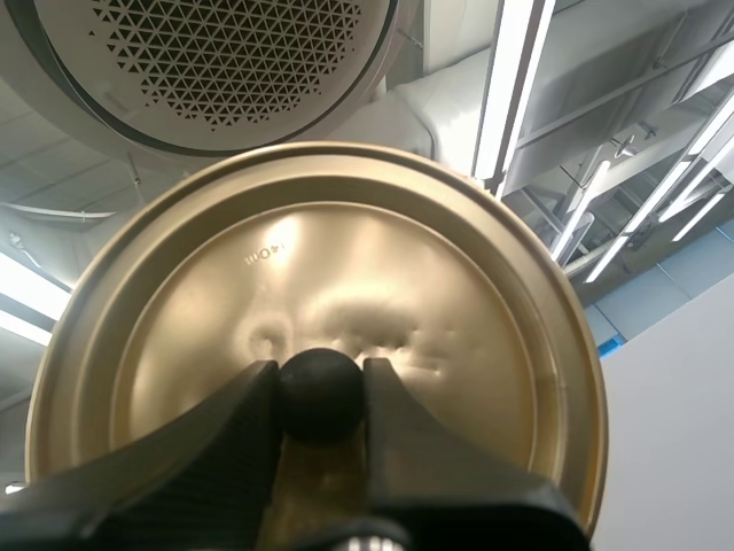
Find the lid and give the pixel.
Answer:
[459,299]

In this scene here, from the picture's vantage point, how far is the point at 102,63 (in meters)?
0.948

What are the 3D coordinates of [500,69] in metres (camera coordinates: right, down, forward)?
(0.453, -0.741, 1.603)

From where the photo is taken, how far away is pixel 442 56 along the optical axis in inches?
82.65

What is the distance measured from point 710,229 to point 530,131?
12.144 ft

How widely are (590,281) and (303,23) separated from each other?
4858mm

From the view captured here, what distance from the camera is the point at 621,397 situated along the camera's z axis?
42.3cm

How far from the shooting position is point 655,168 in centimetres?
376.7

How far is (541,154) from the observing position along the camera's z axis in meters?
2.310

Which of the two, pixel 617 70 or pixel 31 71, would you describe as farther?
pixel 617 70

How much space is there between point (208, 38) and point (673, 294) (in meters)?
5.325

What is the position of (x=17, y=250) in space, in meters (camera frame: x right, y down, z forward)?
(-1.465, -0.096, 1.809)

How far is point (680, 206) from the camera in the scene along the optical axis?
4.084m

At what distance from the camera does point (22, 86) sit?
0.948m

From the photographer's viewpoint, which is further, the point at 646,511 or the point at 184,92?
the point at 184,92

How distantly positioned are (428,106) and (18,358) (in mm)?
2946

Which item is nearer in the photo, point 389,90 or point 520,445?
point 520,445

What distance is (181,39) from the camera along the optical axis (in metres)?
0.979
